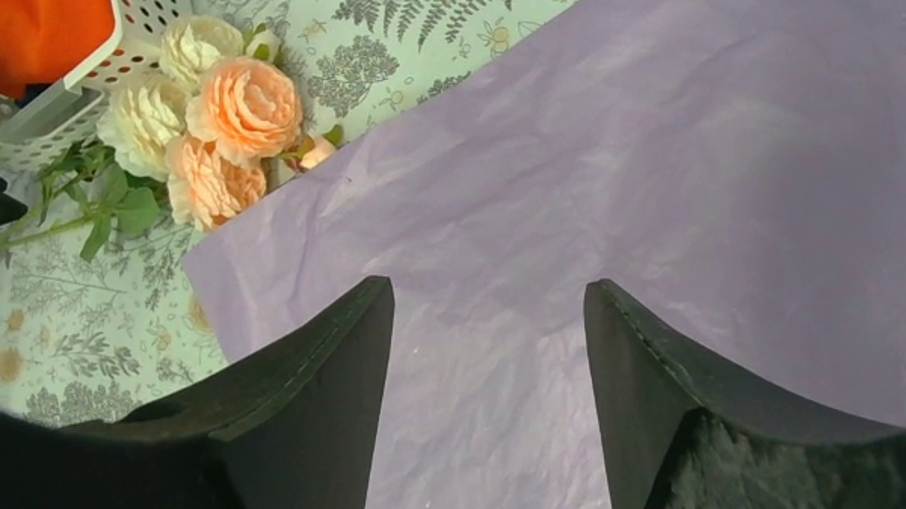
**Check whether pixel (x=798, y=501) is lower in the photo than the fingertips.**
Yes.

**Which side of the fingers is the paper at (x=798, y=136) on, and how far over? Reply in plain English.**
158 millimetres to the right, approximately.

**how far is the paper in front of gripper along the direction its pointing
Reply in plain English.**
Approximately 161 millimetres.

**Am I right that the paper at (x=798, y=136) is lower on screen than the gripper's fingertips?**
No.

